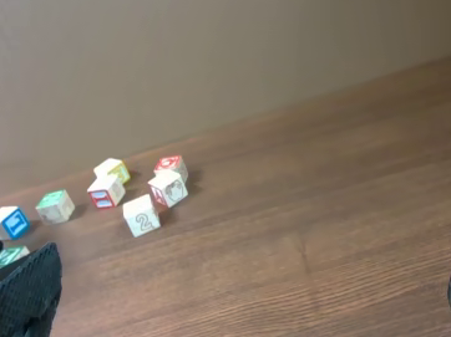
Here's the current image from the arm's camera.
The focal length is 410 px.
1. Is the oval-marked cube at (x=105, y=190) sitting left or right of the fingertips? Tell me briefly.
Easy: left.
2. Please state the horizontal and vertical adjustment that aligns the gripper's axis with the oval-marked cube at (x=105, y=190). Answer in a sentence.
Move the gripper 7.4 in to the left and 8.4 in down.
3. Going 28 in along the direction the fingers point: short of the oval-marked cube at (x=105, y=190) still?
no
